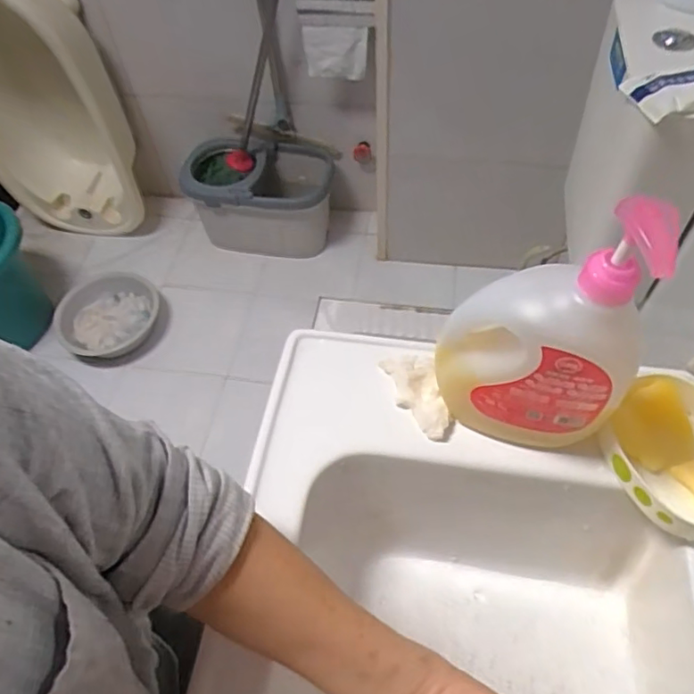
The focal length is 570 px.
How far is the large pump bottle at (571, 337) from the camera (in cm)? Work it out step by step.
Edge pixels: (437, 383), (679, 229)
True span ~ 22.2 cm
Span in pixels = sqrt((679 - 437)**2 + (383 - 229)**2) = 287 px
Distance = focal length * true span / span in pixels = 570 * 22.2 / 287 = 44.1 cm
